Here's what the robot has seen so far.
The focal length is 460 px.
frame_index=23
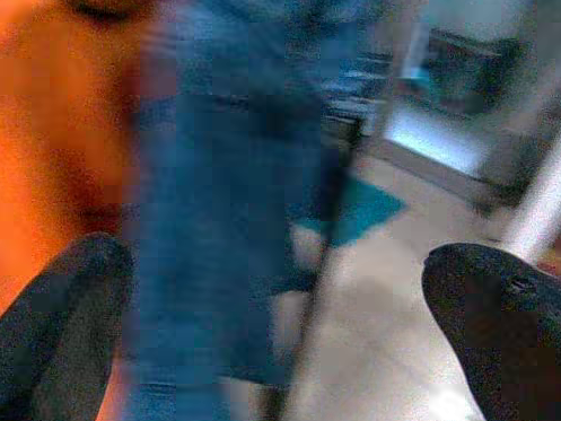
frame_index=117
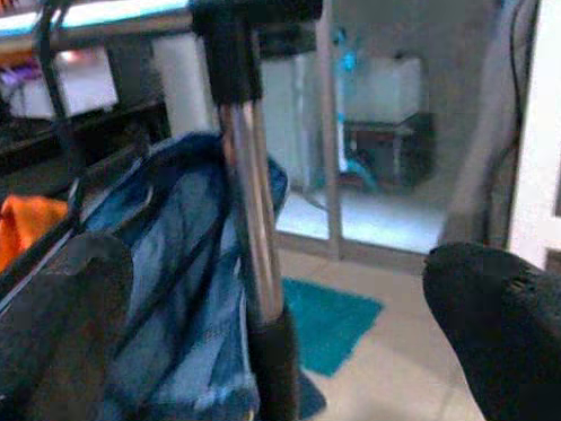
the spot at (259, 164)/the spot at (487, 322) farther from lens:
the spot at (259, 164)
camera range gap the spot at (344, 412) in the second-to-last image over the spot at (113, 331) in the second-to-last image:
78.7 cm
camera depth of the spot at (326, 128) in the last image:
141.1 cm
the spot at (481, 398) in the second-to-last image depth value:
8.6 cm
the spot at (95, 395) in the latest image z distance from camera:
7.5 cm
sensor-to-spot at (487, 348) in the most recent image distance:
8.3 cm
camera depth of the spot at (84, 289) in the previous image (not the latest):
7.4 cm
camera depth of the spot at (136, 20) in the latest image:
18.4 cm
